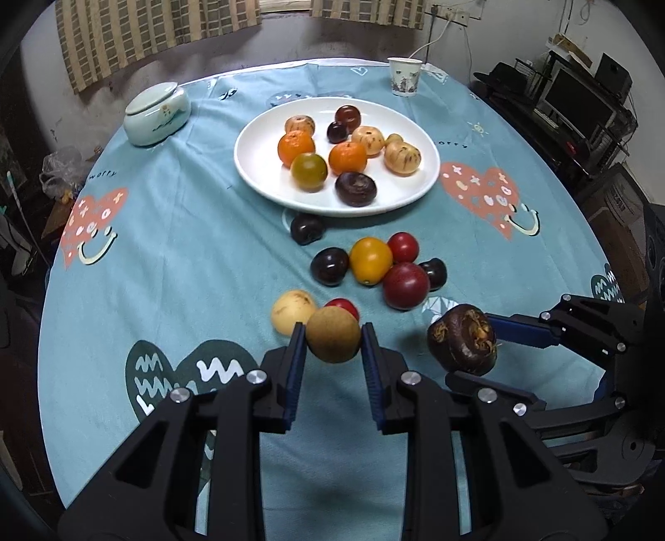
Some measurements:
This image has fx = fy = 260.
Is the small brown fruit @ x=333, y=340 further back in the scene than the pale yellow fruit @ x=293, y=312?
no
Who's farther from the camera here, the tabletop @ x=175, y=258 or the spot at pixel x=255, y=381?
The tabletop @ x=175, y=258 is more distant.
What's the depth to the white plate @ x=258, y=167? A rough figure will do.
It's about 28 centimeters away.
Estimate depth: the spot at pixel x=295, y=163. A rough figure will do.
25 centimeters or so.
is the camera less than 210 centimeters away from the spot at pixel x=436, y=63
yes
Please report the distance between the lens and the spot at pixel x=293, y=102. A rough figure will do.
Looks like 34 centimeters.
